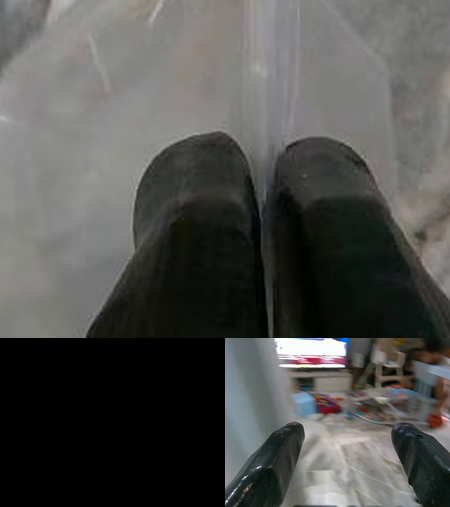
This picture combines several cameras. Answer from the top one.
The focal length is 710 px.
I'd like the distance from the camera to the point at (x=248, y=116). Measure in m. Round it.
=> roughly 0.10 m
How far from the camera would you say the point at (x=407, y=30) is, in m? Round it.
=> roughly 0.70 m
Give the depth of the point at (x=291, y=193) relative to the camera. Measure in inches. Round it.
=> roughly 3 in
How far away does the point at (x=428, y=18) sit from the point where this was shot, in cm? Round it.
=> roughly 70 cm
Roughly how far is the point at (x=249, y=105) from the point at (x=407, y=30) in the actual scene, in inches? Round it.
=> roughly 25 in
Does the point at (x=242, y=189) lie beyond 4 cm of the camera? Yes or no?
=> yes
